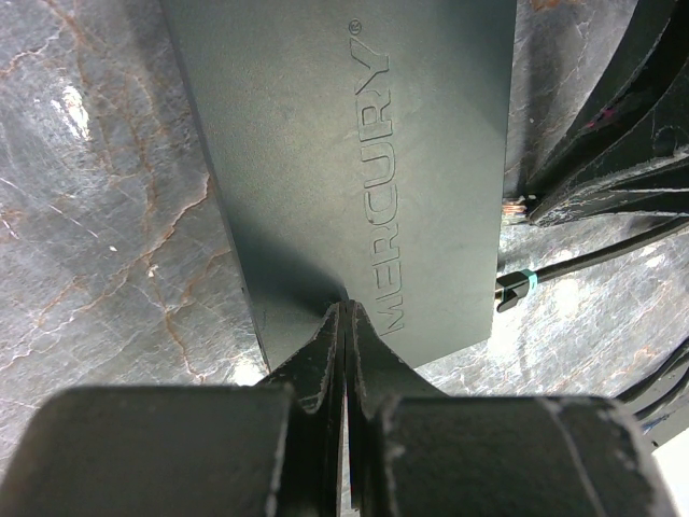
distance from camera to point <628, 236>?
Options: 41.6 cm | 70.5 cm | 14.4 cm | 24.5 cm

24.5 cm

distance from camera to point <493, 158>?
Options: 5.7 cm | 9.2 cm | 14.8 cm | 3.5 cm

14.8 cm

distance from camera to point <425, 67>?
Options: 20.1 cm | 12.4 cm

12.4 cm

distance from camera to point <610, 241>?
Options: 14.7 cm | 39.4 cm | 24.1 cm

24.1 cm

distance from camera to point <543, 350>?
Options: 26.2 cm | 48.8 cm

26.2 cm

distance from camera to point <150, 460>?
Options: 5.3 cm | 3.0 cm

3.0 cm

